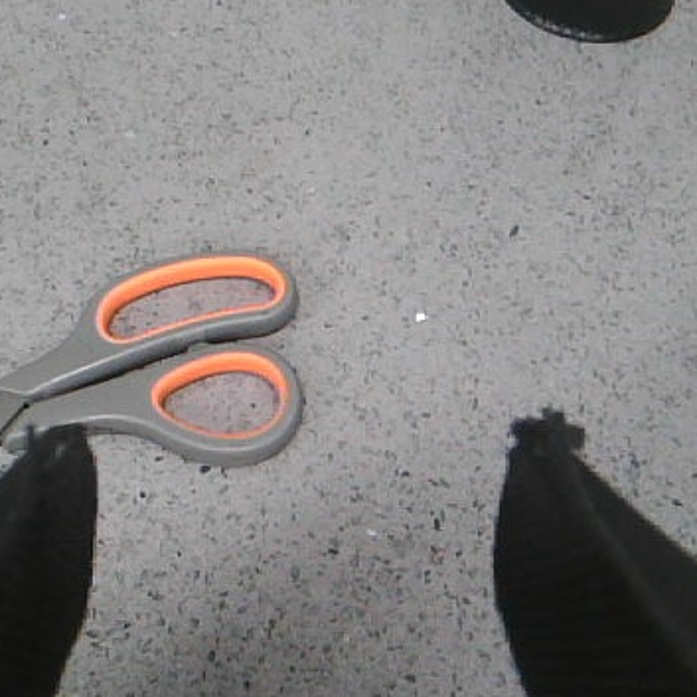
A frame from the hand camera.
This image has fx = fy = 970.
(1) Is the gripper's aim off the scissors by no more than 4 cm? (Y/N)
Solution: N
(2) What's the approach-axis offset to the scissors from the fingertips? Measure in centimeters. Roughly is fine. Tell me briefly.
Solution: Roughly 19 cm ahead of the tips.
